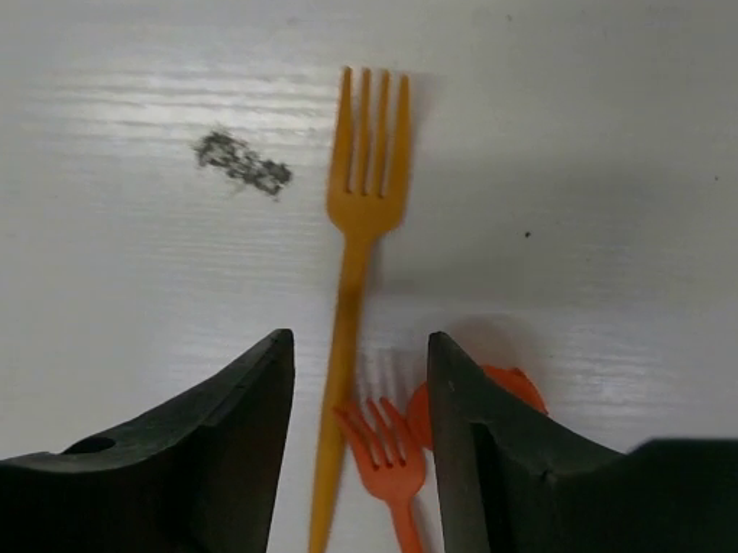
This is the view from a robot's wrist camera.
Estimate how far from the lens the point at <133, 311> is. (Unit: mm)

188 millimetres.

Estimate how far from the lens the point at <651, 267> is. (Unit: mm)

165 millimetres.

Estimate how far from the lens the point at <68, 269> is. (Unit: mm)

186 millimetres.

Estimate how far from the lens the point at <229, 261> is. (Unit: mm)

179 millimetres.

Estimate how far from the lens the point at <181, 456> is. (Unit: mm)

71 millimetres.

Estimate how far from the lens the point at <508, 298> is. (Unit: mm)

173 millimetres.

